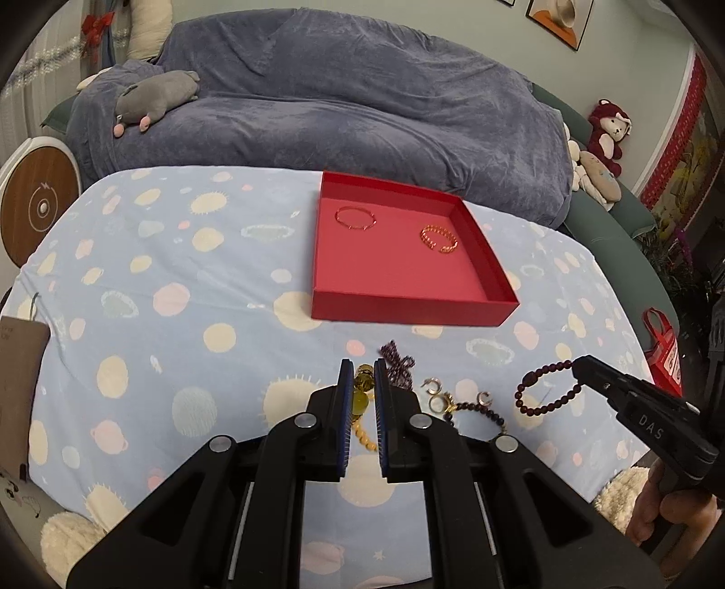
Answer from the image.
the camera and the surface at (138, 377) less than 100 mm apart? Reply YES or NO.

NO.

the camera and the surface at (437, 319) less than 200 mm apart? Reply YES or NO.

NO.

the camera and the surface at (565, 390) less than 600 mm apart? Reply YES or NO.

YES.

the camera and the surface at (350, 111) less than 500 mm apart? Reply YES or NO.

NO.

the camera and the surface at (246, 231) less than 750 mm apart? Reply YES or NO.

YES.

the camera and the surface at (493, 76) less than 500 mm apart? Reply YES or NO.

NO.

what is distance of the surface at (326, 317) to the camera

284 mm.

